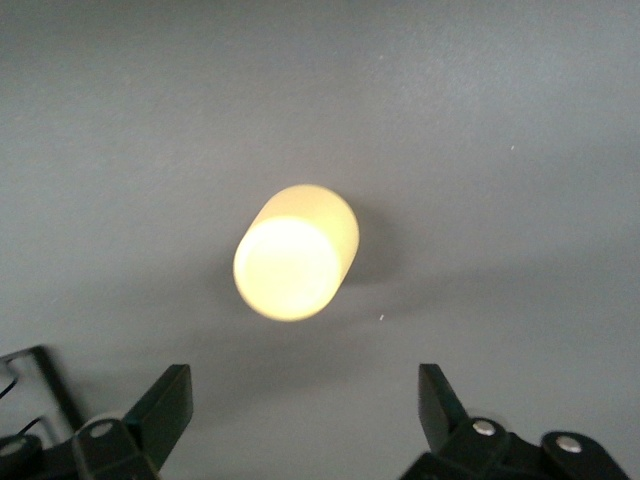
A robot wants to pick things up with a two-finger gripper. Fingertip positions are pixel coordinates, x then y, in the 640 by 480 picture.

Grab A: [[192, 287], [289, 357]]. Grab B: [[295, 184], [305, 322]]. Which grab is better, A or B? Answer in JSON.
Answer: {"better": "B", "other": "misses"}

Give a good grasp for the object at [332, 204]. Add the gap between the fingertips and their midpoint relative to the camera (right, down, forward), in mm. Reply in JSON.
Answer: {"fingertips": [[232, 222], [359, 276]], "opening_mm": 80, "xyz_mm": [-15, 5, 225]}

